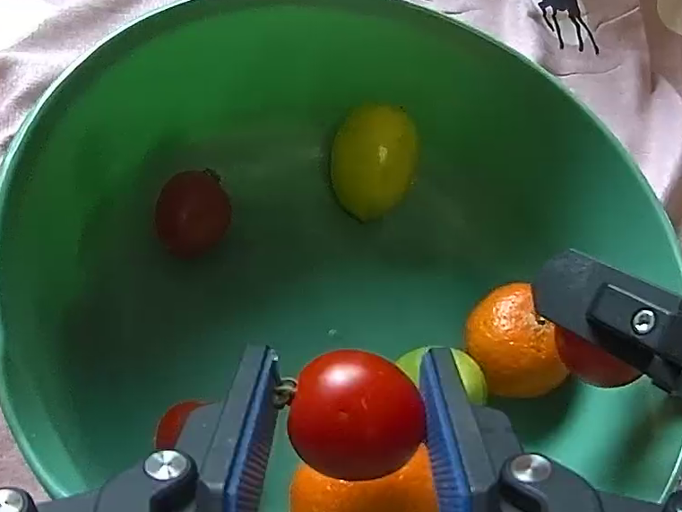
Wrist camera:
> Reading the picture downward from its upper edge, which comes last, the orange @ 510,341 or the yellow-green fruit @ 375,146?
the orange
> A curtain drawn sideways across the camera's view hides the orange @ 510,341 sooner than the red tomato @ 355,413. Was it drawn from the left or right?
right
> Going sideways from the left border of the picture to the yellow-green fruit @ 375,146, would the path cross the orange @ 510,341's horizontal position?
no
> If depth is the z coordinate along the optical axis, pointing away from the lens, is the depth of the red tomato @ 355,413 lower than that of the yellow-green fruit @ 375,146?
yes
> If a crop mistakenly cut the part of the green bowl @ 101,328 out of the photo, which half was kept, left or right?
right
